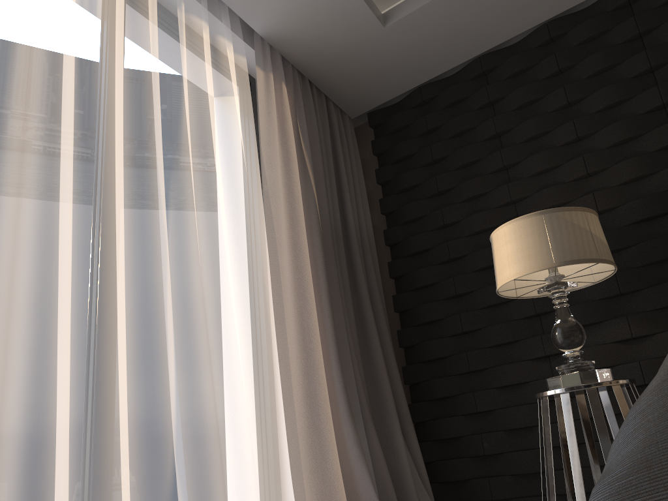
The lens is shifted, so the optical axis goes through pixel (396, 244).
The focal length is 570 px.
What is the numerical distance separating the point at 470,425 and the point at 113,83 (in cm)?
215

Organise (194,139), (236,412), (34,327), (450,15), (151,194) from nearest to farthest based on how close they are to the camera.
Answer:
(34,327) < (151,194) < (236,412) < (194,139) < (450,15)

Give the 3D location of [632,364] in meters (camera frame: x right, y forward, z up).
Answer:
(1.01, 2.46, -0.51)

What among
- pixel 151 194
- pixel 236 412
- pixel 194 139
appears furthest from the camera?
pixel 194 139

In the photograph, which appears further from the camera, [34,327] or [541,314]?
[541,314]

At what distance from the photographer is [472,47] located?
3.17 meters

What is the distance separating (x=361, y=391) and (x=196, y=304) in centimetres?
99

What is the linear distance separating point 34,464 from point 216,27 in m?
1.93

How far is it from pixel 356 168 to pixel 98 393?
86.0 inches

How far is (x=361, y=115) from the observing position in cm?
377

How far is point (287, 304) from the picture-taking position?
2483 mm

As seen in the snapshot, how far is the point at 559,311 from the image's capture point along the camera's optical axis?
218 cm

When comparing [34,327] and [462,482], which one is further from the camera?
[462,482]

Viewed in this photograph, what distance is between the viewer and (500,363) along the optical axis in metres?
2.83

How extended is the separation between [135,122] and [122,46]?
10.0 inches

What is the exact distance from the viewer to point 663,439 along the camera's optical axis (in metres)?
0.47

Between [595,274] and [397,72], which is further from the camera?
[397,72]

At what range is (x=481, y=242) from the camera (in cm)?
303

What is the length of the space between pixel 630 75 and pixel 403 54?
3.86 feet

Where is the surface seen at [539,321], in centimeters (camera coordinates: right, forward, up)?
(69, 277, -37)

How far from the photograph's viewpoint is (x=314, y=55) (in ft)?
10.0

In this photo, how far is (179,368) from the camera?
191cm

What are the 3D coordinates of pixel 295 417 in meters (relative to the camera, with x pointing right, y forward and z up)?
(-0.42, 2.33, -0.70)
